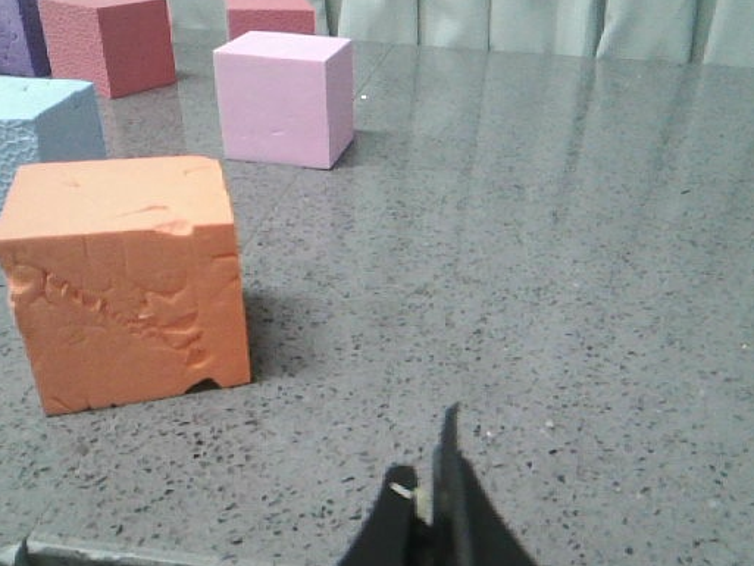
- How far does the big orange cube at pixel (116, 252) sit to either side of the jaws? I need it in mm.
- left: 89 millimeters
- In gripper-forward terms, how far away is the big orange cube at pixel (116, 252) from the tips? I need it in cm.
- 10.1 centimeters
